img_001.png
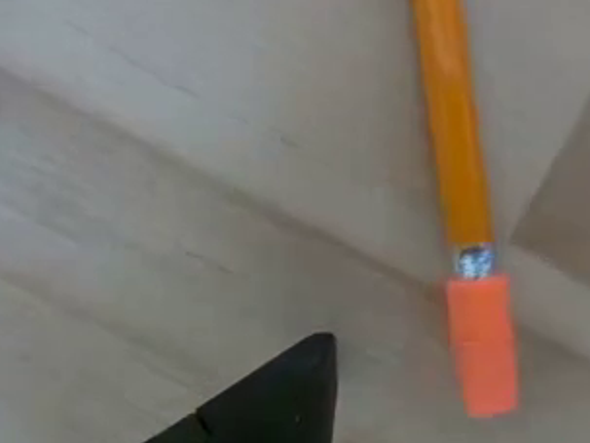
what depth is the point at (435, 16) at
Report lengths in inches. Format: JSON {"answer_in": 4.1}
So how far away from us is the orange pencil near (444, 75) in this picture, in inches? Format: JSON {"answer_in": 4.1}
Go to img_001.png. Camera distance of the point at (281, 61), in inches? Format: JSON {"answer_in": 4.3}
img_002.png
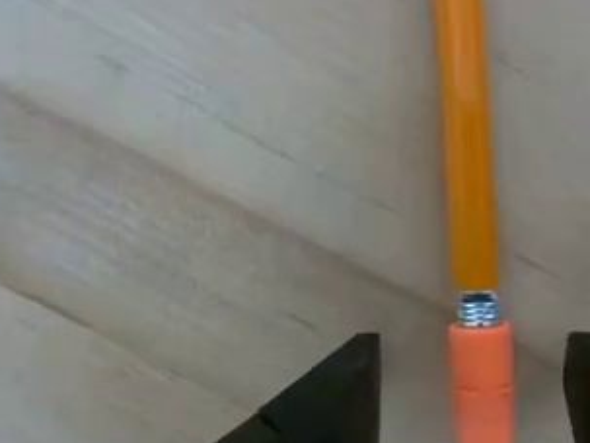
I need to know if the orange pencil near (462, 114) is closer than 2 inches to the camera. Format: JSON {"answer": false}
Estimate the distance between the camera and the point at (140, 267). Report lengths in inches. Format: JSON {"answer_in": 4.6}
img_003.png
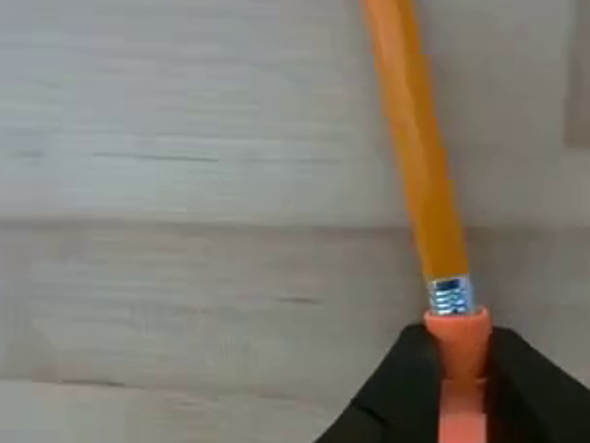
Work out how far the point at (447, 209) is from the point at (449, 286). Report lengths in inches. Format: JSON {"answer_in": 0.5}
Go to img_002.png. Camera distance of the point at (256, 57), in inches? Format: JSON {"answer_in": 4.4}
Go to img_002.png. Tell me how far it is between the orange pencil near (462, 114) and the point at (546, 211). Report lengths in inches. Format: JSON {"answer_in": 0.9}
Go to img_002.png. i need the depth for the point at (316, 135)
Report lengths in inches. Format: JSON {"answer_in": 4.4}
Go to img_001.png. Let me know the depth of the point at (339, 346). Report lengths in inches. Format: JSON {"answer_in": 4.5}
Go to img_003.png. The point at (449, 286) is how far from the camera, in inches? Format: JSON {"answer_in": 3.8}
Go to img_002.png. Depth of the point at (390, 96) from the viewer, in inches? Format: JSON {"answer_in": 4.3}
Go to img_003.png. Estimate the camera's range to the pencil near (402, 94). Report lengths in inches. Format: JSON {"answer_in": 3.7}
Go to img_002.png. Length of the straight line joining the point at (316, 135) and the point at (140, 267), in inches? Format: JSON {"answer_in": 1.5}
